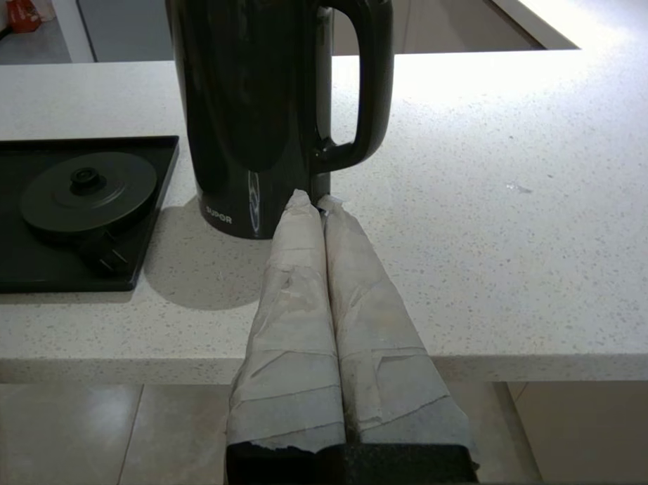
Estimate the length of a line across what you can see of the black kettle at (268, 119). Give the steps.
Actual size ≈ 16.2 cm
Opposite edges: (185, 119), (387, 119)
Size in pixels = 387 - 185 = 202 px
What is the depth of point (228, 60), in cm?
31.5
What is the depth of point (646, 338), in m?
0.34
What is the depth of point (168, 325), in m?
0.36
